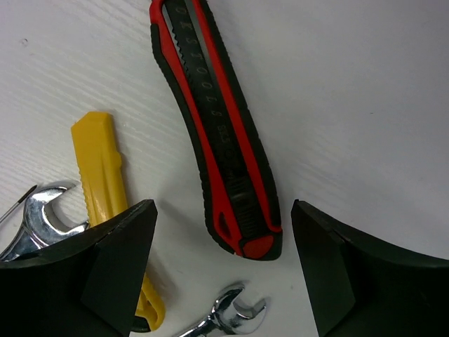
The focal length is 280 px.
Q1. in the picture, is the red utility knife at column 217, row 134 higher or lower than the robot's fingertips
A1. higher

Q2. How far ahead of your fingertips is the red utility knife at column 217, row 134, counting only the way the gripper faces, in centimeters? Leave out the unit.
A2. 1.8

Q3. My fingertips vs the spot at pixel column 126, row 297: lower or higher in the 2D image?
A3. higher

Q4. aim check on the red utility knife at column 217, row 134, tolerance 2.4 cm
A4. no

